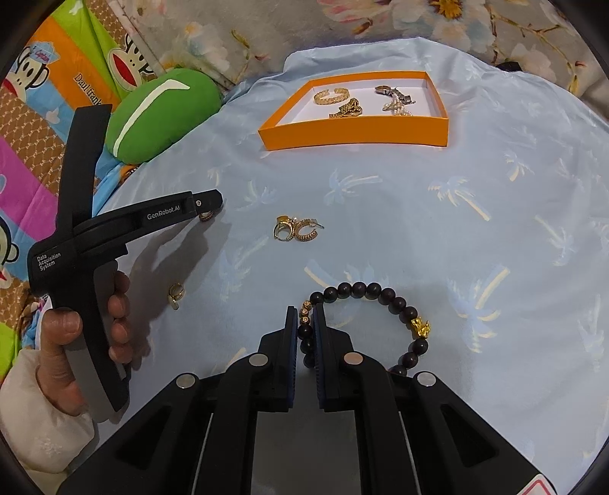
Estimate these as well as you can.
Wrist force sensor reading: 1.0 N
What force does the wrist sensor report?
The wrist sensor reports a force of 1.0 N.

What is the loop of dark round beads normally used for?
Wearing as jewelry on the wrist

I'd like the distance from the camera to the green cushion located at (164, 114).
17.3 in

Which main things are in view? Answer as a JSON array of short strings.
["black beaded bracelet", "gold-colored jewelry", "orange tray", "green cushion", "patterned cloth", "hand holding a black gripper device", "black gripper jaws"]

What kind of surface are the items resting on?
They are resting on a light blue cloth with a palm tree-like pattern.

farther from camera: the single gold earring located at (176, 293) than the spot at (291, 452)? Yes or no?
yes

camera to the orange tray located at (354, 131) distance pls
8.2 in

